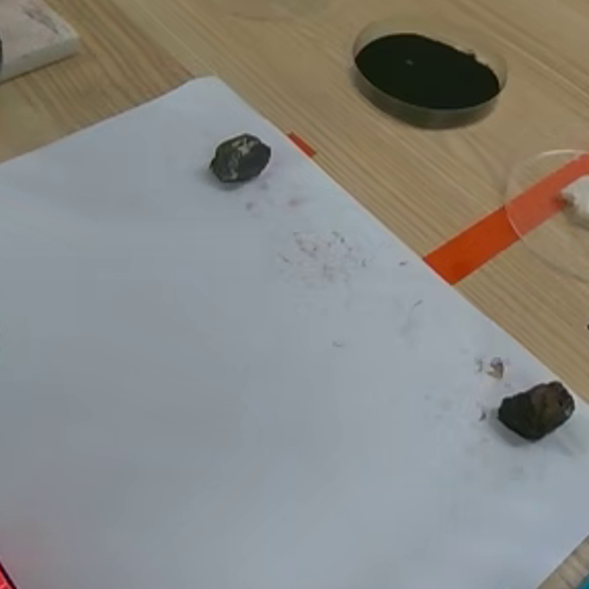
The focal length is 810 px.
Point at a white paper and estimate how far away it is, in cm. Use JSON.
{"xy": [239, 473], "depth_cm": 29.3}
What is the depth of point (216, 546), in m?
0.276
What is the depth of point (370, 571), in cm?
27.7
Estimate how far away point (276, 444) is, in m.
0.302
